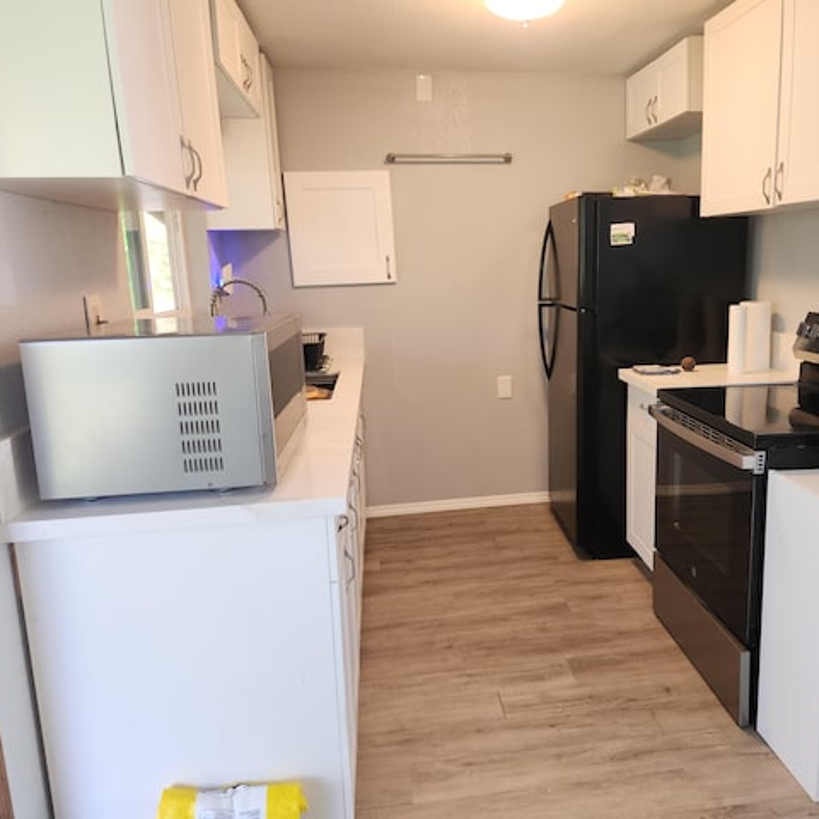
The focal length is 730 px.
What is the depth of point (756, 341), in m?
2.941
